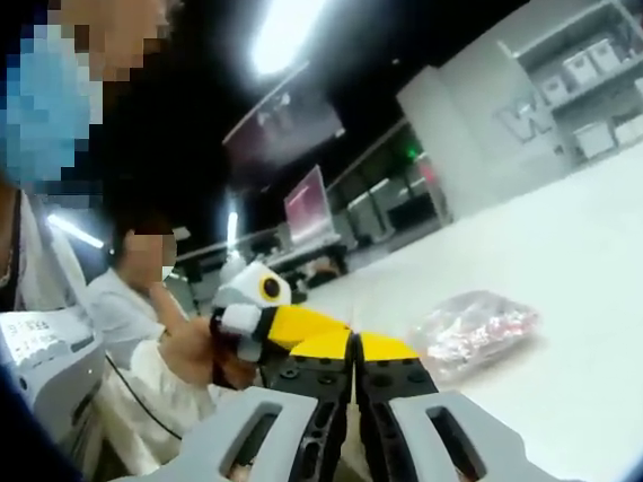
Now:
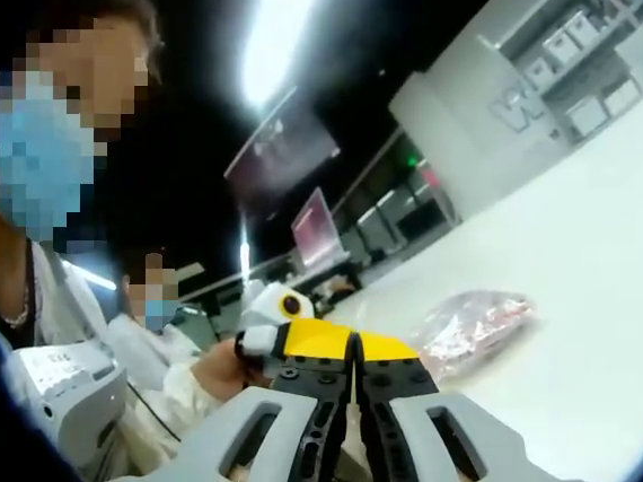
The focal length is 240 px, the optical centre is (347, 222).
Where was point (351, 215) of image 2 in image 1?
[343, 197]
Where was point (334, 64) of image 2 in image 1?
[349, 46]
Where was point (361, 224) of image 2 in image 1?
[352, 207]
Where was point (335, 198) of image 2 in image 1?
[330, 178]
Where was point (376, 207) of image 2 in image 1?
[369, 192]
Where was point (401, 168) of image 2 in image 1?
[399, 158]
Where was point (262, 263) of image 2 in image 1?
[248, 234]
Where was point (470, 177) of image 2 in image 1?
[468, 178]
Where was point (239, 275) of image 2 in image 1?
[224, 244]
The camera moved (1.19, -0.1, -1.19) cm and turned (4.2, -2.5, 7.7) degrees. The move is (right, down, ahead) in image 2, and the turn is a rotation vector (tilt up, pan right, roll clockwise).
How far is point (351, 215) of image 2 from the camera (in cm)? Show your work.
Same point in image 1: (343, 197)
Lens distortion: small
Without the rotation = (343, 197) rotated by (-4.2, 2.5, -7.7) degrees = (351, 215)
Disparity in x = 351 − 351 = 0 px, too small to triangulate
Depth by eye ≈ 509.2 cm
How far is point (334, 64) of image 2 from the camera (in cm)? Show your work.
Same point in image 1: (349, 46)
Lens distortion: too large to triangulate
Depth by eye ≈ 222.0 cm
